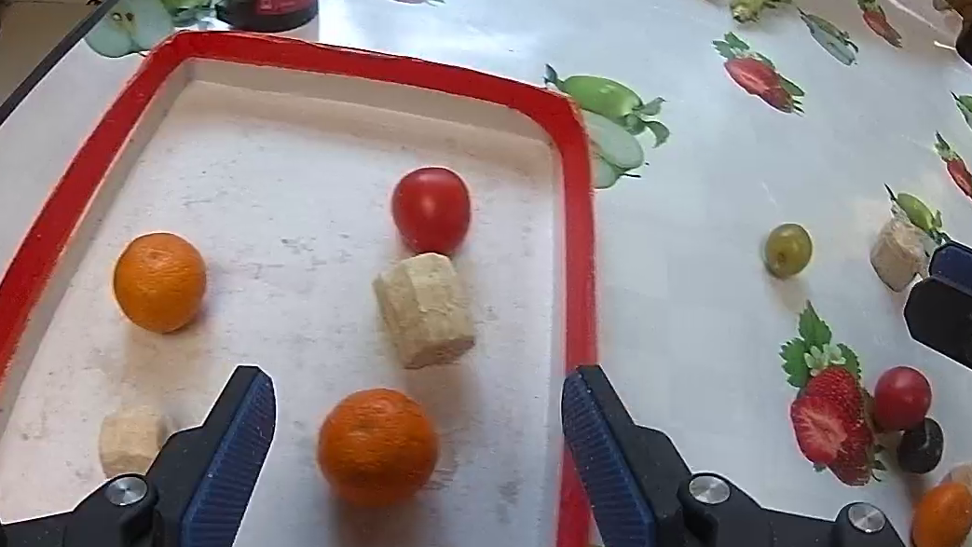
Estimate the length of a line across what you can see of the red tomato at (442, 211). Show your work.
Actual size ≈ 3.1 cm
Edges: (390, 211), (472, 211)
Apparent size = 472 − 390 = 82 px
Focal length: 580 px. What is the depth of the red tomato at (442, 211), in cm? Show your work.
Depth = focal length × actual size / apparent size = 580 × 3.1 / 82 = 21.9 cm
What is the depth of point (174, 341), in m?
0.194
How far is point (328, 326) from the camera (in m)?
0.206
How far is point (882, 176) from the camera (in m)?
0.317
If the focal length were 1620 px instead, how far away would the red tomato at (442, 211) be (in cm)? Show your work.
Depth = focal length × actual size / apparent size = 1620 × 3.1 / 82 = 61.2 cm
